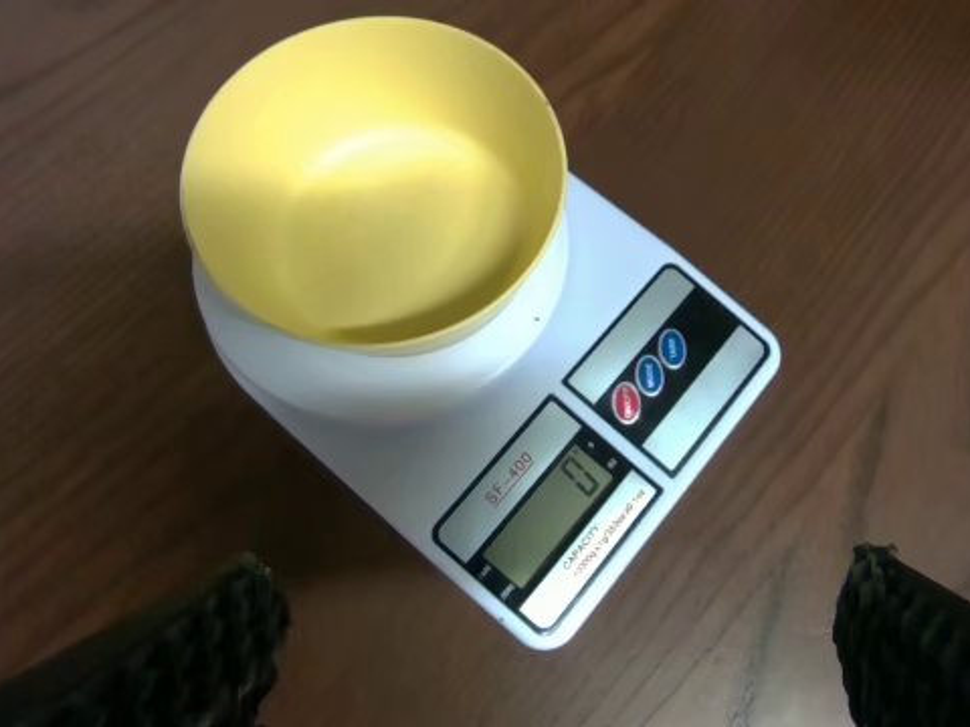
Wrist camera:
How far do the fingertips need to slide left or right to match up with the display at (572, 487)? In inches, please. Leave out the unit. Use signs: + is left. -0.1
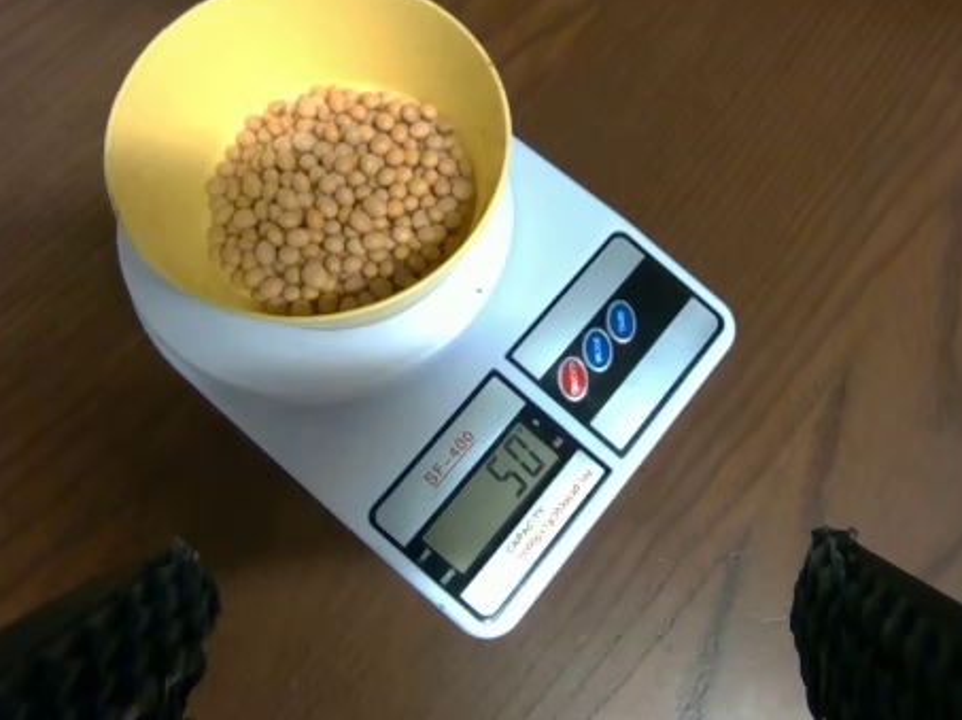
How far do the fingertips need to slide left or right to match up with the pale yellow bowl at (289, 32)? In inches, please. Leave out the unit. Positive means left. 3.0
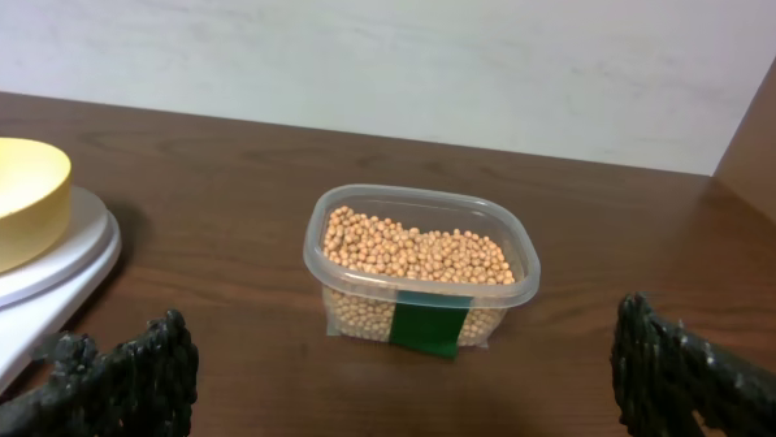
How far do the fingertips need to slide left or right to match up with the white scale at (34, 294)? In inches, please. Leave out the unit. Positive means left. 8.9
